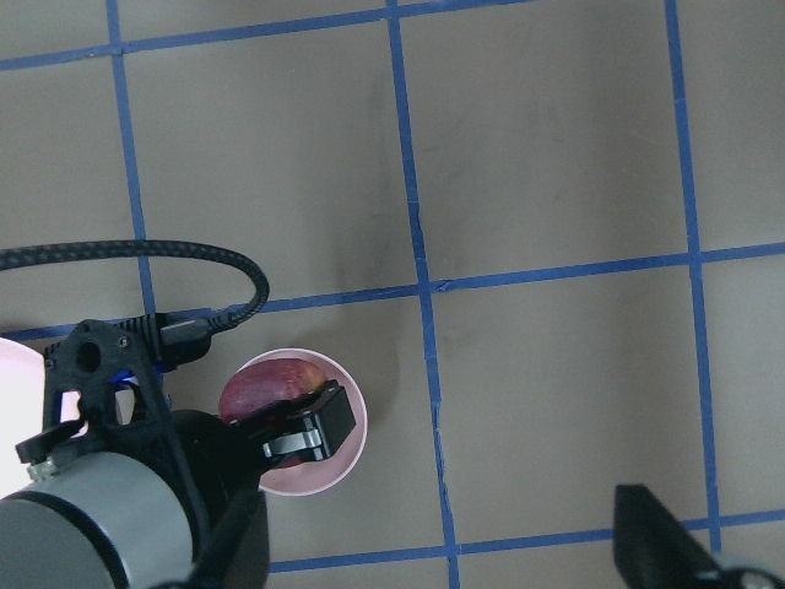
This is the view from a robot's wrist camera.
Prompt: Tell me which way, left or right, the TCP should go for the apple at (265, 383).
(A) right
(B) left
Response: (B) left

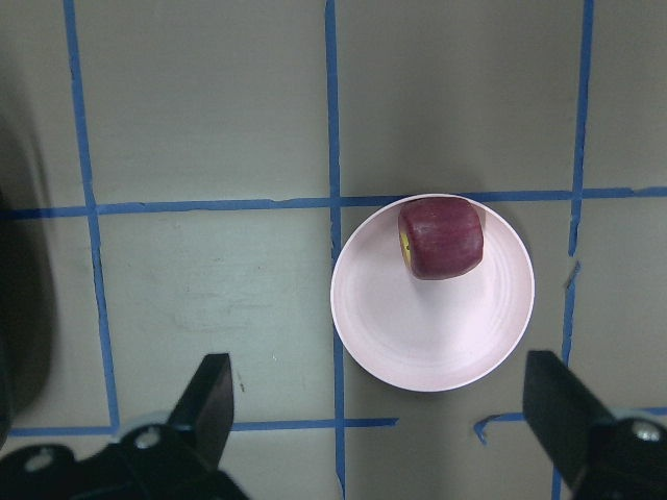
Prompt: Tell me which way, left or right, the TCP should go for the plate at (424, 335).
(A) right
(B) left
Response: (A) right

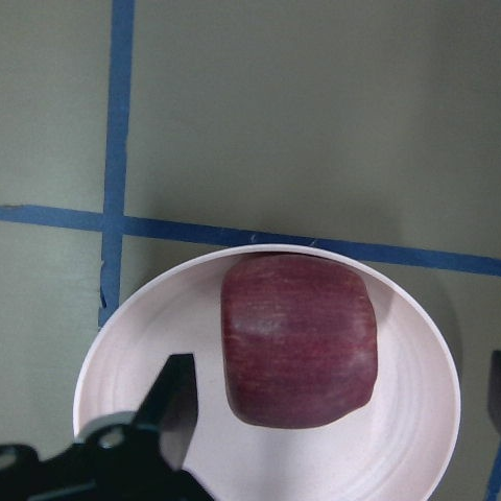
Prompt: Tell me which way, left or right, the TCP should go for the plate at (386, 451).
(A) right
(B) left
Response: (A) right

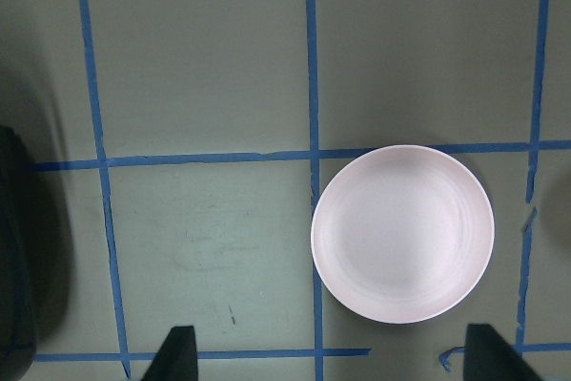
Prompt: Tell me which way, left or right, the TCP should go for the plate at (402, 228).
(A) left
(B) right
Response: (B) right

